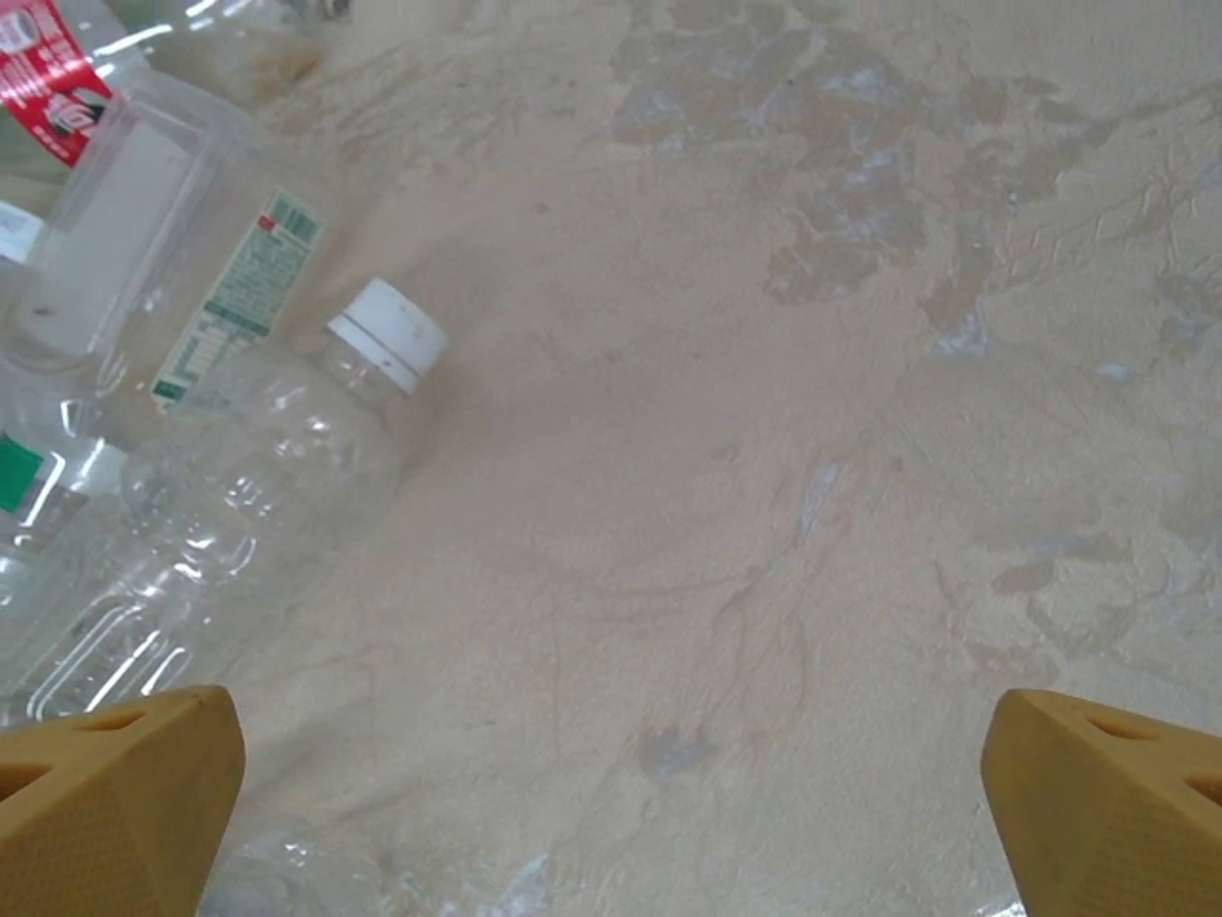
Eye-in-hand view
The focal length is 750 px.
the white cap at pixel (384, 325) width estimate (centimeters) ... 2.0
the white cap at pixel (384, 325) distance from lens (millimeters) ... 214
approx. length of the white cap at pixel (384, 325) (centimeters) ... 2.8
